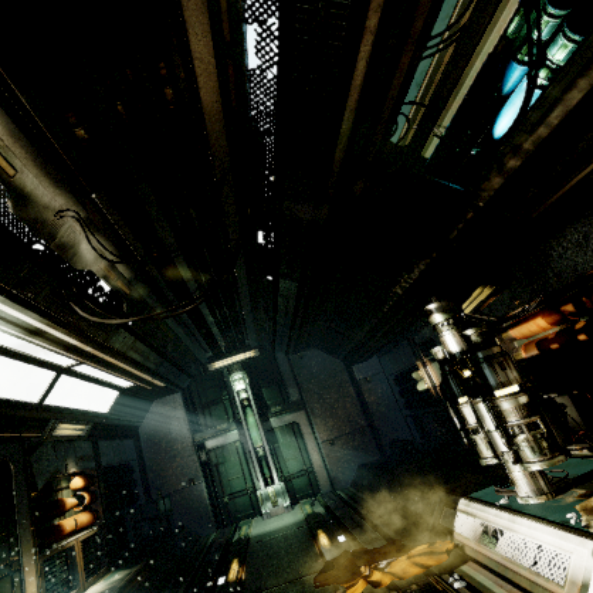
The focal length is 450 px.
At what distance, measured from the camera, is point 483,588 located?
5188mm

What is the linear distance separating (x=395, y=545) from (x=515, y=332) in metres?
3.63

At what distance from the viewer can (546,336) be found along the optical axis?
7.13 metres

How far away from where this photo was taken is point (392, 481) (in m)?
10.4

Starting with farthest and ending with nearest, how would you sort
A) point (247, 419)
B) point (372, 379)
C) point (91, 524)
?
point (372, 379), point (247, 419), point (91, 524)

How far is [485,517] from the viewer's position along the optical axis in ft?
19.9

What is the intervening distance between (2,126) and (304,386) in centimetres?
1275

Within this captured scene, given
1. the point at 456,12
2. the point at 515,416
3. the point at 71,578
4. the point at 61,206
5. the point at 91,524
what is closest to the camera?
the point at 456,12

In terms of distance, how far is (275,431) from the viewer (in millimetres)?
14575

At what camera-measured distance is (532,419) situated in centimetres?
537

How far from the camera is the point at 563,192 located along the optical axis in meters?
4.62

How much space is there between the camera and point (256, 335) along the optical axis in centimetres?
1359

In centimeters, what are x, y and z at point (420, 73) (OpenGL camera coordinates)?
(129, 238, -481)

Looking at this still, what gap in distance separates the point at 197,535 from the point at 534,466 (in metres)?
11.0

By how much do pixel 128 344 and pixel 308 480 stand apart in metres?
8.21

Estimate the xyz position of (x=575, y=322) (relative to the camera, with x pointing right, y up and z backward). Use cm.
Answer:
(359, -29, -661)

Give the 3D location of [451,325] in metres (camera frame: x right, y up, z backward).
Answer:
(1.93, -0.33, -6.21)

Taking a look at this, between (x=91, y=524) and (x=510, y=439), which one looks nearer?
(x=510, y=439)

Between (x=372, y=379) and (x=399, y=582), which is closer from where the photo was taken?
(x=399, y=582)

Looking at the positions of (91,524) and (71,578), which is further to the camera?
(91,524)

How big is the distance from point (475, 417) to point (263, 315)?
18.9 feet

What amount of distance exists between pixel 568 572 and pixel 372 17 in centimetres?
466

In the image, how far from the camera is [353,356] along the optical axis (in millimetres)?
13886
